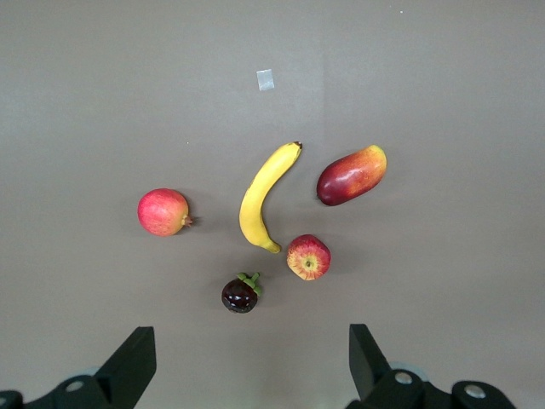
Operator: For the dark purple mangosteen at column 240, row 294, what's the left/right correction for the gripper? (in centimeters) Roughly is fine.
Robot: Laterally, the dark purple mangosteen at column 240, row 294 lies away from the gripper tips by 5 centimeters to the left.
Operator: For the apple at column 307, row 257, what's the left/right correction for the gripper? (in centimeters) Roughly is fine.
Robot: Laterally, the apple at column 307, row 257 lies away from the gripper tips by 6 centimeters to the right.
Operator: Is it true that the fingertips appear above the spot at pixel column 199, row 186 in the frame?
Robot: Nope.
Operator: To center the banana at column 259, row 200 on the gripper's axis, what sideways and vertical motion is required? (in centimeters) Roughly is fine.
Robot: In the gripper frame, pointing the fingers straight at the banana at column 259, row 200 calls for a shift of 2 centimeters to the left and 4 centimeters up.
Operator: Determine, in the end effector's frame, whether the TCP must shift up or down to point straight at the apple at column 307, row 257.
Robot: For pointing at the apple at column 307, row 257, the required vertical shift in the gripper frame is down.
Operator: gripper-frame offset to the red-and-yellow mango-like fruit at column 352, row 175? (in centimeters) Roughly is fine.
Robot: Using the gripper's own axes, the move from the fingertips to the red-and-yellow mango-like fruit at column 352, row 175 is 13 centimeters to the right, 8 centimeters up and 34 centimeters forward.
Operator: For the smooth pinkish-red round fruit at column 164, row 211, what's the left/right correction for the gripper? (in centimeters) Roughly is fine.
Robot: Laterally, the smooth pinkish-red round fruit at column 164, row 211 lies away from the gripper tips by 16 centimeters to the left.
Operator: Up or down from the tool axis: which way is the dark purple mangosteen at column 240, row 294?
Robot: In the gripper's own frame, the vertical direction toward the dark purple mangosteen at column 240, row 294 is down.
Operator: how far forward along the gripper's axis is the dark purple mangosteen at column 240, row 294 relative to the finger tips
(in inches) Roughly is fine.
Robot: The remaining forward travel before the fingers are even with the dark purple mangosteen at column 240, row 294 is 15 inches.
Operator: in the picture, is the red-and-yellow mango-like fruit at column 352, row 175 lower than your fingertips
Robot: Nope.
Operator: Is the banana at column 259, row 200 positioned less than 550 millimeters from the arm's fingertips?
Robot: yep
